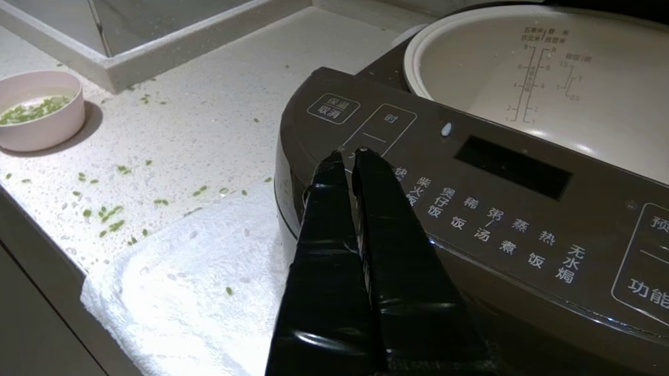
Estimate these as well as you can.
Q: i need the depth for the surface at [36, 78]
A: 528 millimetres
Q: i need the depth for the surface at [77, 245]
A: 393 millimetres
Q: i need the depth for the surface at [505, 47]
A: 381 millimetres
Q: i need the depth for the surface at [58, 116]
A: 467 millimetres
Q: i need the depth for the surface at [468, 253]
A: 149 millimetres
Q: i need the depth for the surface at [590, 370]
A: 134 millimetres
